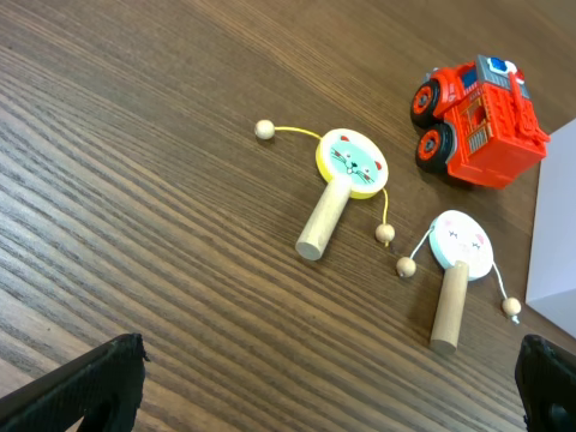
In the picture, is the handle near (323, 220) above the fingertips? Yes.
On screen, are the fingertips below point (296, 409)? No.
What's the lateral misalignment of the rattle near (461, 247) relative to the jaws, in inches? 3 in right, more or less.
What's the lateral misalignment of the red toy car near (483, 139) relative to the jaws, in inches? 4 in right, more or less.
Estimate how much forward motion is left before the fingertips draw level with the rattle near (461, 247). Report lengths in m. 0.15 m more.
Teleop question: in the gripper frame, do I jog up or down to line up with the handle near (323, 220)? The gripper should go down.
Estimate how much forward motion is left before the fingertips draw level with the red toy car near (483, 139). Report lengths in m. Roughly 0.17 m.
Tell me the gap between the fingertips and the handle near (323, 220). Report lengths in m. 0.12 m.
